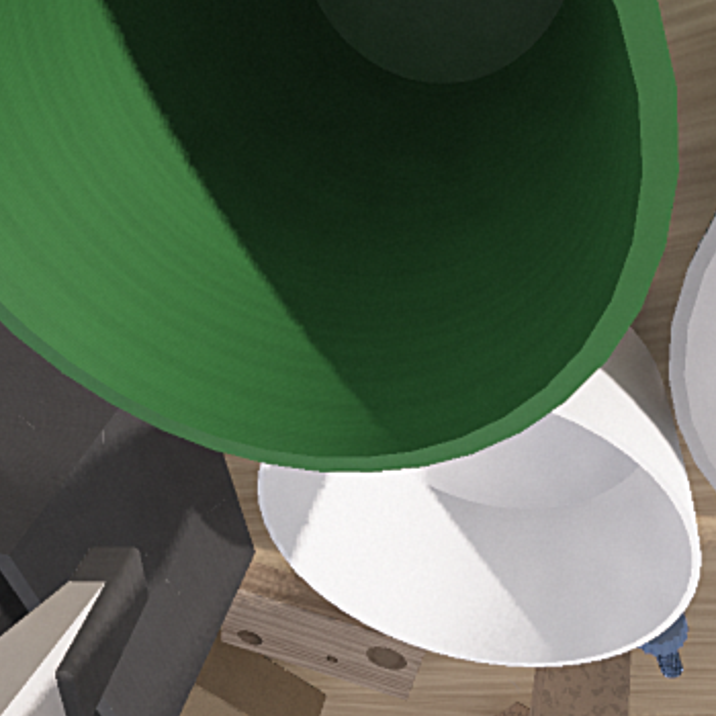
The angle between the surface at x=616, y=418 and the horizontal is 84 degrees.
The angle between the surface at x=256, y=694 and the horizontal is 90 degrees.
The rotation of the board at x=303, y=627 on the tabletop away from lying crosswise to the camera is 7 degrees.
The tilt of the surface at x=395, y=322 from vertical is 7 degrees.
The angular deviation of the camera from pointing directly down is 44 degrees.
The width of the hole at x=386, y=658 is 1.7 cm.
